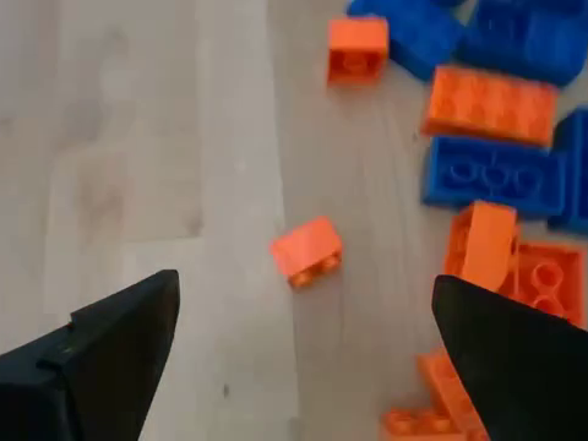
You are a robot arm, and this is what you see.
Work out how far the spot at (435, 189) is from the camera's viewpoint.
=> 20.5 centimetres.
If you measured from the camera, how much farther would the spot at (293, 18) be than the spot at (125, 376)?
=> 17.7 centimetres.
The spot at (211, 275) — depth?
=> 21.7 centimetres.
